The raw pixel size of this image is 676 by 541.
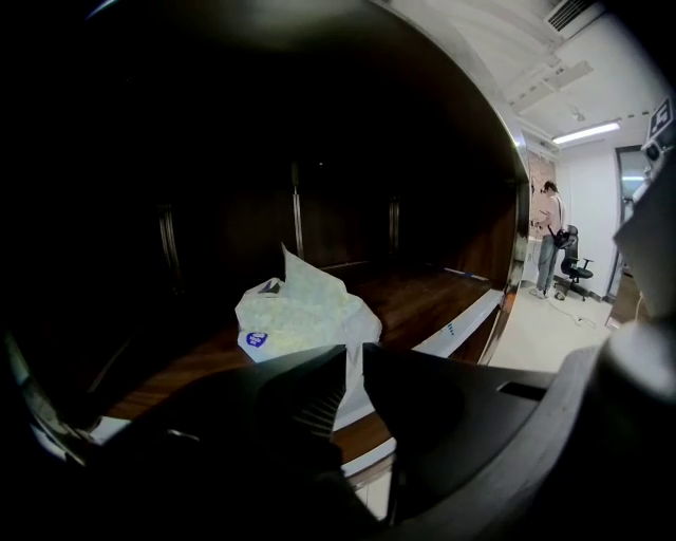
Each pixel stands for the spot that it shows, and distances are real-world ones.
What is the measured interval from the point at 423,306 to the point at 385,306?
60mm

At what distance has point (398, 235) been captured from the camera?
1.812 feet

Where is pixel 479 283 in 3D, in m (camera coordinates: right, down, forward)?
(0.294, 0.038, 0.291)

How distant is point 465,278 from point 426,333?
0.250 meters

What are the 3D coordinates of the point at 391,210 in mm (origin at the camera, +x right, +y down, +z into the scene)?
(161, -201, 540)

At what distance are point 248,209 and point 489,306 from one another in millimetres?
547

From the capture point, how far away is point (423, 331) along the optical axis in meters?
0.178

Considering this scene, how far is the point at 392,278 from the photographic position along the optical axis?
0.360 meters

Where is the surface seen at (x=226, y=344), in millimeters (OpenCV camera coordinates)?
(-150, 98, 159)

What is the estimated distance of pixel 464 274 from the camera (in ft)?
1.159

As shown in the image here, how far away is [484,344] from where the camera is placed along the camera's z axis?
0.318 meters

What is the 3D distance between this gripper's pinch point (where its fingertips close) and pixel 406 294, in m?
0.196

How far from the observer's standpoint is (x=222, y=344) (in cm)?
15.9

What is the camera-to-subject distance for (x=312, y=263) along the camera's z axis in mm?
445

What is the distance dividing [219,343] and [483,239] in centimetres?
54.1

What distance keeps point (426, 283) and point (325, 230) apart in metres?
0.300

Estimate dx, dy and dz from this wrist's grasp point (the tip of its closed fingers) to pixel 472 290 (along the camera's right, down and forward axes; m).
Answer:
(0.246, -0.007, 0.159)

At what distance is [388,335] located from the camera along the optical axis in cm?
17.6

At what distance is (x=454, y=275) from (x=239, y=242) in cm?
54.2

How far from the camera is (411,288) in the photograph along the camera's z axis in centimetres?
29.8
